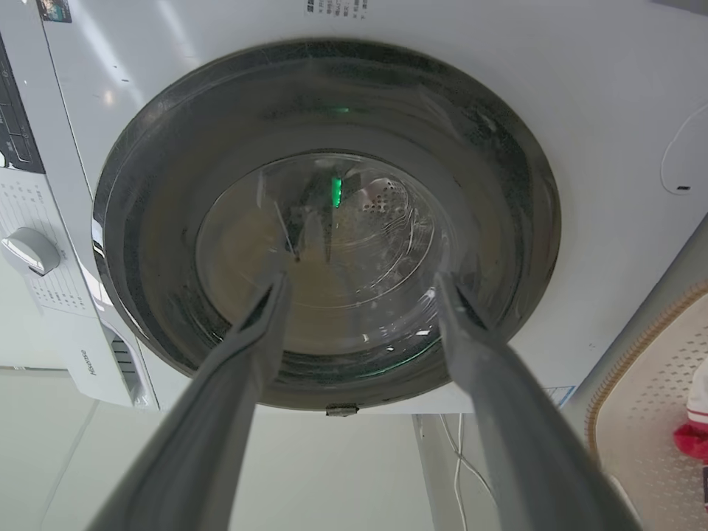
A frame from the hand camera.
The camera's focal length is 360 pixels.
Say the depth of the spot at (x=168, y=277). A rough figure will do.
40 cm
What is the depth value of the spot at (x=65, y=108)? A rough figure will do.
32 cm
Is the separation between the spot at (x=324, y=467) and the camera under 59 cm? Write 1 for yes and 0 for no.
0
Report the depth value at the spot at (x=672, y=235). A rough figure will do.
45 cm
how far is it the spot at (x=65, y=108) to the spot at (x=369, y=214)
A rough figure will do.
31 cm
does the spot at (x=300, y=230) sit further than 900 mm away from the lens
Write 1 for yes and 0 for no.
0
